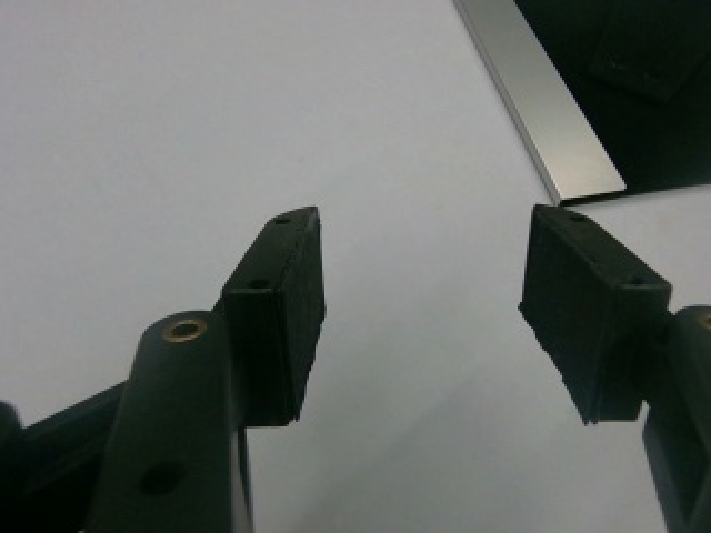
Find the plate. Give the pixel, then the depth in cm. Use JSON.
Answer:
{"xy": [703, 123], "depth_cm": 20.9}

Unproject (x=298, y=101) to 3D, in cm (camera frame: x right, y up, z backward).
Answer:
(-2.7, 7.9, -23.3)

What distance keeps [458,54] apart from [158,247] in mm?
175

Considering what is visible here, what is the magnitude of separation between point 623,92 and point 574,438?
172 mm

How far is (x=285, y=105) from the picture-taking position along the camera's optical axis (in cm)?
23.1

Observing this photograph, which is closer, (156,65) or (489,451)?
(489,451)

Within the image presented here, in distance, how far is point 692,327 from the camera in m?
0.069

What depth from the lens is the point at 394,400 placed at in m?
0.152

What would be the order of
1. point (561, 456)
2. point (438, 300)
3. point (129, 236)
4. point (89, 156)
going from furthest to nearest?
point (89, 156)
point (129, 236)
point (438, 300)
point (561, 456)

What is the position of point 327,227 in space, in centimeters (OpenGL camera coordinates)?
(-1.0, 1.5, -19.1)

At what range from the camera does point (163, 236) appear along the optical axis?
0.193 meters

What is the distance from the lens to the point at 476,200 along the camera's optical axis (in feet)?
0.636

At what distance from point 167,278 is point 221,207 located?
36mm

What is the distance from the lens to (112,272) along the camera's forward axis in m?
0.185

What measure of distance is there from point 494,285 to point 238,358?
0.378 feet

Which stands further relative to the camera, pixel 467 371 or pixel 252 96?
pixel 252 96

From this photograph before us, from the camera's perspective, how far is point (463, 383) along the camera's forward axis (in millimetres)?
154

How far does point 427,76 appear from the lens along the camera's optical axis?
238 millimetres
